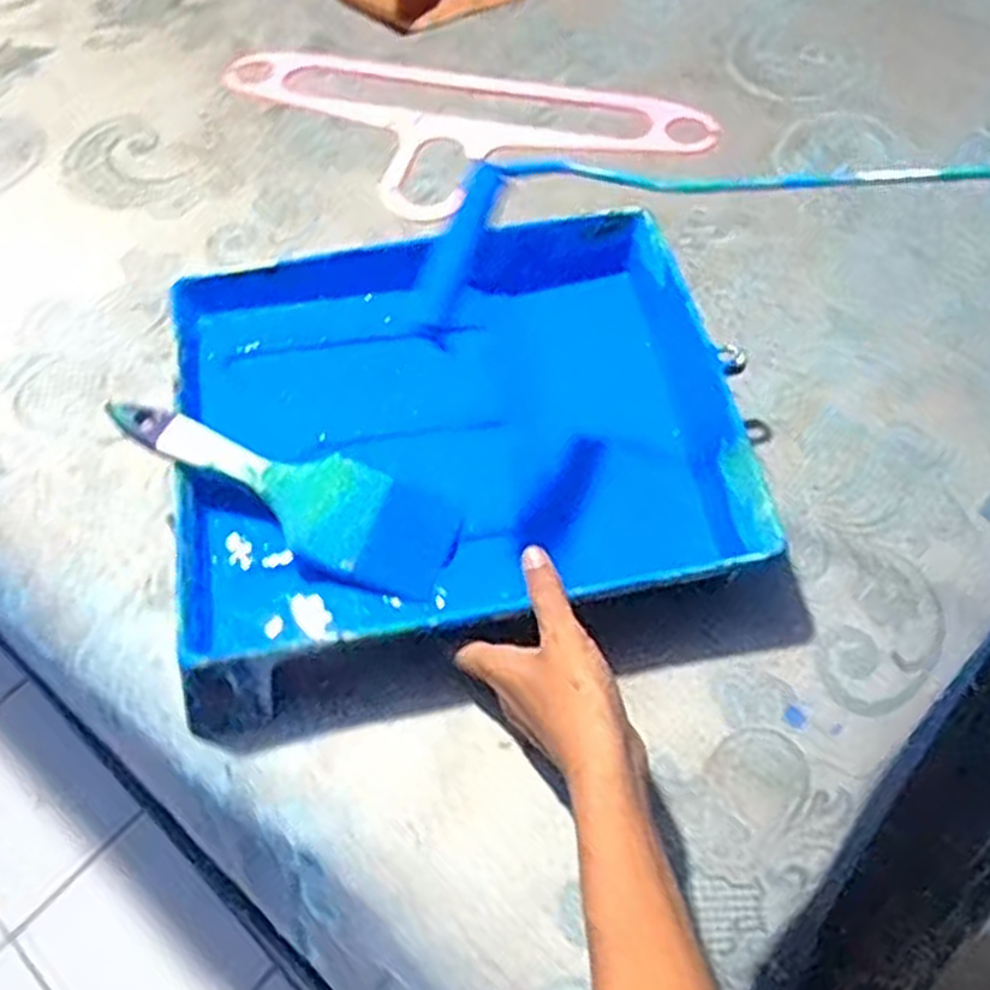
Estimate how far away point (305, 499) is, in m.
0.562
